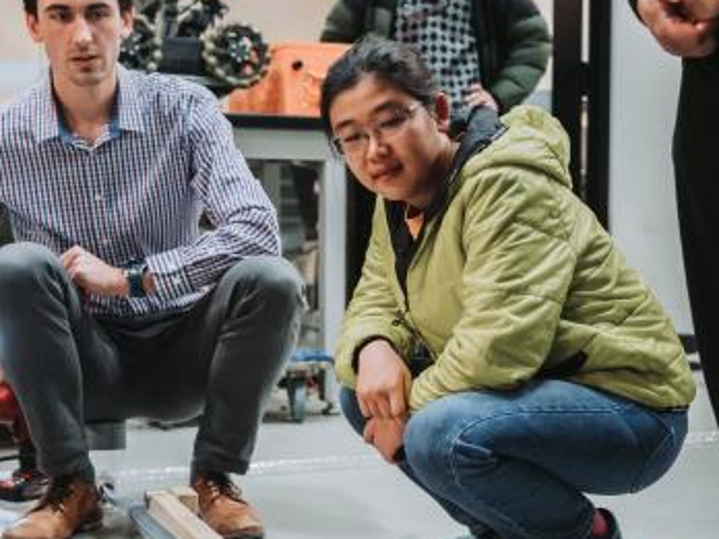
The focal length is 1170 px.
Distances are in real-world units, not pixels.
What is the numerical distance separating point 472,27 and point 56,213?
4.82ft

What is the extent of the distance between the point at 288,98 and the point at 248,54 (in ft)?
0.72

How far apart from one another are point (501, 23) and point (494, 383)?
190 cm

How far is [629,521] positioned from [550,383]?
661 mm

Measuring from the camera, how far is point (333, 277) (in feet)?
10.4

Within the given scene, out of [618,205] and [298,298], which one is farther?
[618,205]

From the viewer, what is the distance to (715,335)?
1.11 meters

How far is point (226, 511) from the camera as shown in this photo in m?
1.77

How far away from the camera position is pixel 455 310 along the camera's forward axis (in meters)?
1.44

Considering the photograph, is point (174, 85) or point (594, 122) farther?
point (594, 122)

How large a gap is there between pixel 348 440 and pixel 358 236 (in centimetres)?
73

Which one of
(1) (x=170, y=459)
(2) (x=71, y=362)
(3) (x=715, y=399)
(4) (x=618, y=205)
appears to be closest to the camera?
(3) (x=715, y=399)

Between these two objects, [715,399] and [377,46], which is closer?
[715,399]

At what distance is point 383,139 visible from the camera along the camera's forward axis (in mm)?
1390

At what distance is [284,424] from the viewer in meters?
3.00

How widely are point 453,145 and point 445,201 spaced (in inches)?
4.0

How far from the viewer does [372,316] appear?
1536 millimetres

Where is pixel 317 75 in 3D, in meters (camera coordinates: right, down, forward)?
(-0.12, -0.53, 3.19)

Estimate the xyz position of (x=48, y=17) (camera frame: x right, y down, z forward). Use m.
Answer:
(-0.48, -0.39, 1.81)

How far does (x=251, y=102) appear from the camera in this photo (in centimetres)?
332

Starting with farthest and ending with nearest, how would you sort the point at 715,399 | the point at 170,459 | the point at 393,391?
the point at 170,459, the point at 393,391, the point at 715,399

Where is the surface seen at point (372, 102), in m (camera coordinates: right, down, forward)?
(0.02, -0.20, 1.37)

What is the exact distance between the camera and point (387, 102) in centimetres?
137
